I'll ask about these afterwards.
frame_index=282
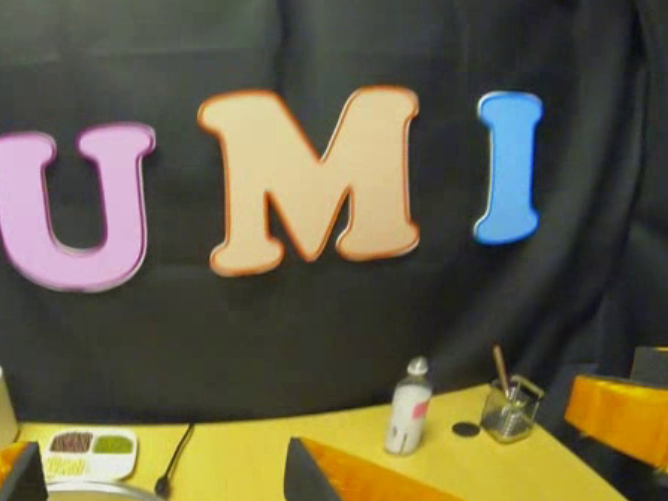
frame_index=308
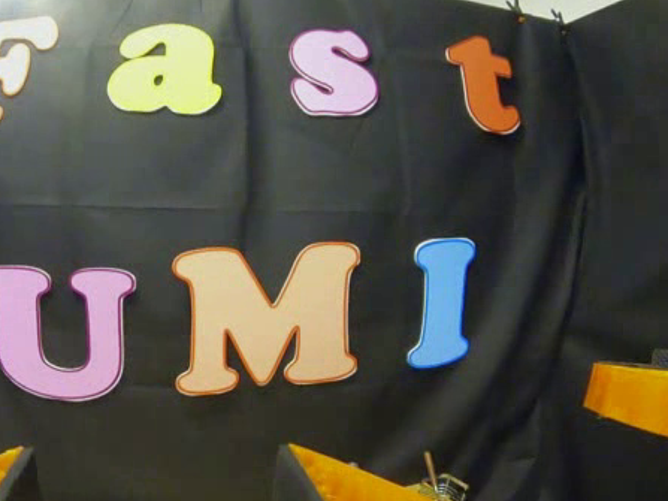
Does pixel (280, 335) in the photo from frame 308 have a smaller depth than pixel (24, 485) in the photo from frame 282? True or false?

false

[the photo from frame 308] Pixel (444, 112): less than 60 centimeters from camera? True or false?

false

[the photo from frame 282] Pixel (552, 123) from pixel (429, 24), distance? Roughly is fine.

~30 centimeters

